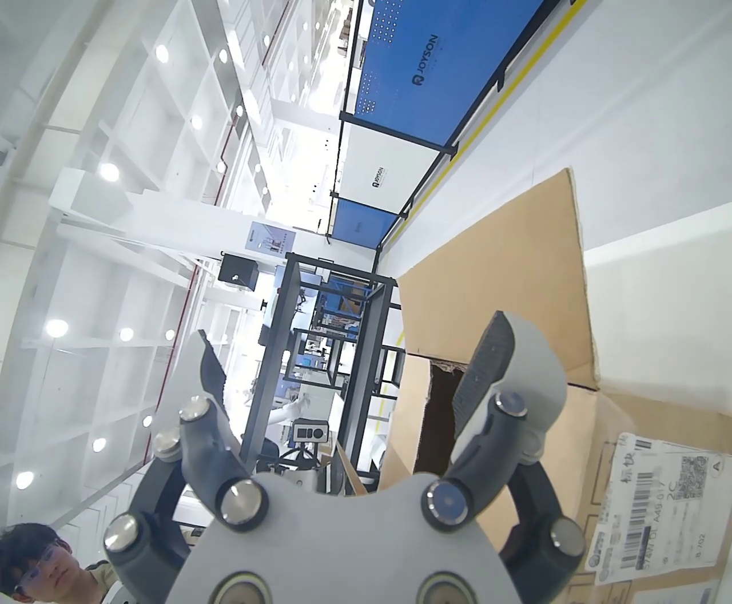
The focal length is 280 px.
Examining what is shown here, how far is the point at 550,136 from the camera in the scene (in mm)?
1352

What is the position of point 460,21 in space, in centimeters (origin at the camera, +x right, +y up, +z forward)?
(65.7, 178.3, 163.7)

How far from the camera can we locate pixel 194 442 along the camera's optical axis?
0.068 metres

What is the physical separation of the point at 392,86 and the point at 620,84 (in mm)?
1696

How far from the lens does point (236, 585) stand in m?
0.044

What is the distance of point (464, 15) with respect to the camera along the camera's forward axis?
5.225 feet

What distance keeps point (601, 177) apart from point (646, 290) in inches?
43.91

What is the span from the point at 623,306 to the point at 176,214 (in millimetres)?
4117

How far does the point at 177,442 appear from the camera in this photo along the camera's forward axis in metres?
0.072

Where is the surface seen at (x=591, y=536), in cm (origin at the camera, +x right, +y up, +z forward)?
(12.1, -12.4, 12.9)

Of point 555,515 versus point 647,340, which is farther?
point 647,340

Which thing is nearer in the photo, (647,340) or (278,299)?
(647,340)

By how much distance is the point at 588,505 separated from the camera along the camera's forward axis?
0.130 meters

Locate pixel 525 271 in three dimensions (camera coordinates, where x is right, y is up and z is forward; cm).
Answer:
(11.4, 1.7, 18.6)

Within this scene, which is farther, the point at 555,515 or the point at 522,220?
the point at 522,220

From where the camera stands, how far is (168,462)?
0.070 m

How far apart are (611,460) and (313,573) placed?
0.168 meters

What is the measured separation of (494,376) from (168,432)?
9.3 centimetres

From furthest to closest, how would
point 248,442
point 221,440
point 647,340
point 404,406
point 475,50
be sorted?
1. point 475,50
2. point 248,442
3. point 404,406
4. point 647,340
5. point 221,440

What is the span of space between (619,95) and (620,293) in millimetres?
1305

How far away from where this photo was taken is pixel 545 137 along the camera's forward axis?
140.2cm

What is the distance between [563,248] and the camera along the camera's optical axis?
0.512 ft

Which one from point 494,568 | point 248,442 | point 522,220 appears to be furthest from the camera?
point 248,442
